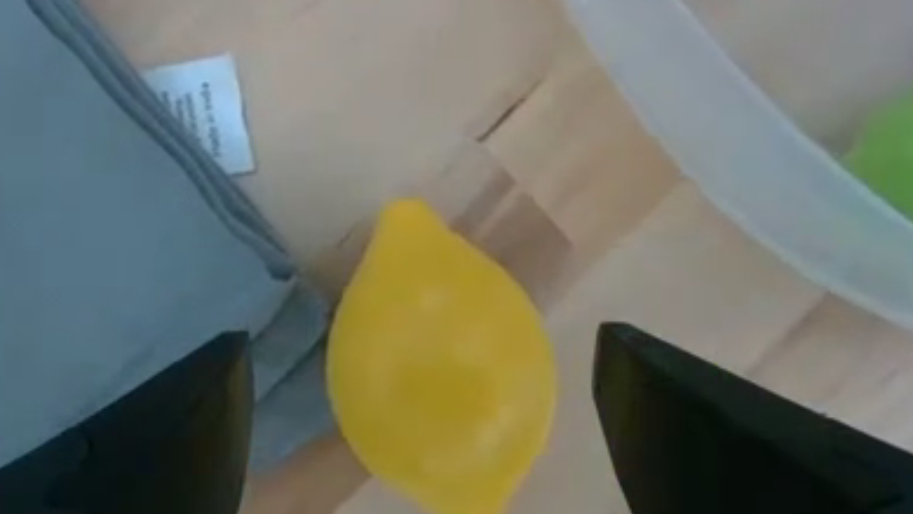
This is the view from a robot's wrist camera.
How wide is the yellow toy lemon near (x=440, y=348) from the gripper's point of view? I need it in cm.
About 4.5 centimetres.
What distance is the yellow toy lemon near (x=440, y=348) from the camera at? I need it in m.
About 0.131 metres.
